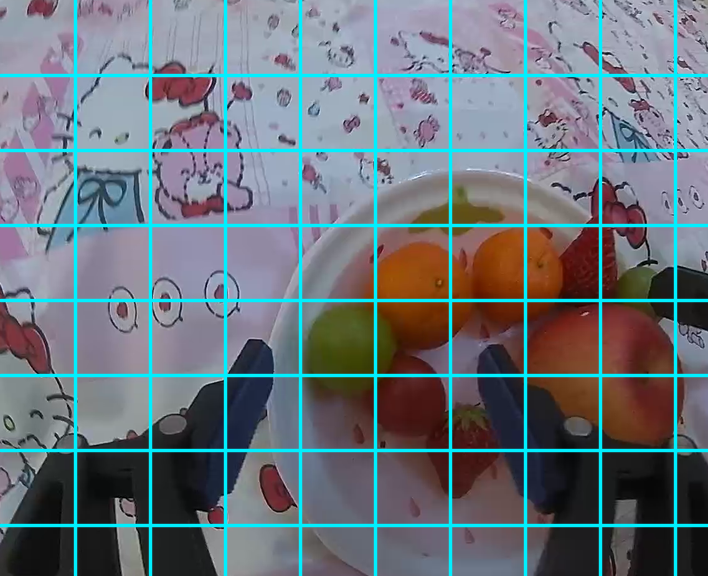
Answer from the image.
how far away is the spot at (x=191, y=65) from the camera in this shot around 7.1 inches
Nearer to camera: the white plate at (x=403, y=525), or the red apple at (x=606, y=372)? the red apple
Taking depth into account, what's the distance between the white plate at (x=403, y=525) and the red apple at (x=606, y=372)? around 4.0 inches
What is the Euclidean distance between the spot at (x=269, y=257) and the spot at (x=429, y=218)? around 2.9 inches
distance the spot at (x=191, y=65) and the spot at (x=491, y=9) around 9.1 inches
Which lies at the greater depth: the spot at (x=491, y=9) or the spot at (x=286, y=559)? the spot at (x=491, y=9)
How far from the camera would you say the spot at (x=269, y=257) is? around 6.1 inches
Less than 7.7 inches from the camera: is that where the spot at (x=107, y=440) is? yes
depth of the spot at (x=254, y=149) around 6.6 inches
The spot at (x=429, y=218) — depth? around 6.8 inches
